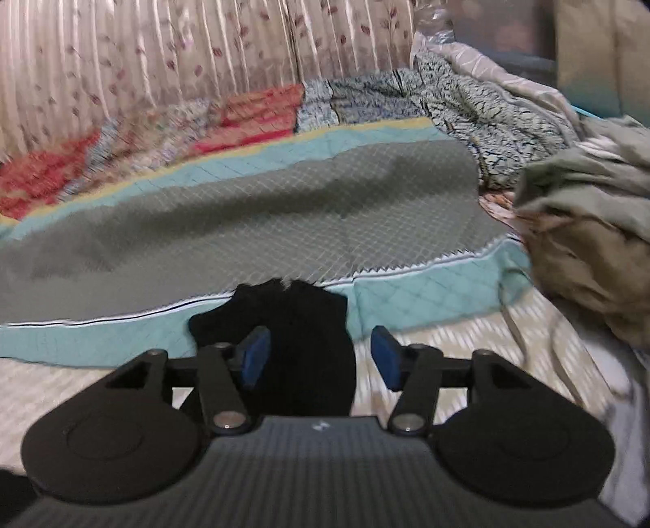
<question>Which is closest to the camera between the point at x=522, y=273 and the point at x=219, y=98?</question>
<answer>The point at x=522, y=273.</answer>
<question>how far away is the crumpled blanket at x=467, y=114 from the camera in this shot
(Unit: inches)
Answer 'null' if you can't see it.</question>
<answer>20.3 inches.</answer>
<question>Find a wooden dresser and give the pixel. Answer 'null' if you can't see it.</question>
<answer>null</answer>
